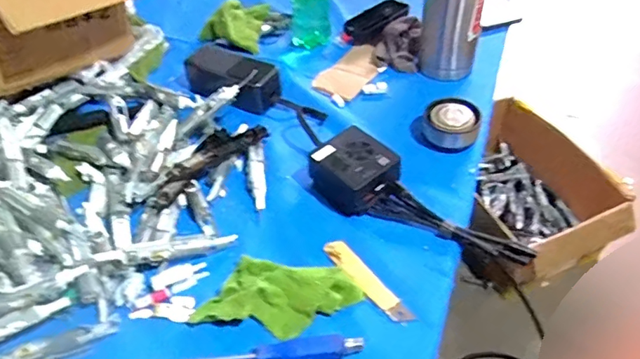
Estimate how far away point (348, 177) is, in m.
0.532
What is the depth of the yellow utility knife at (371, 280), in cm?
48.9
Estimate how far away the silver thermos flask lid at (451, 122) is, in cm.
61.1
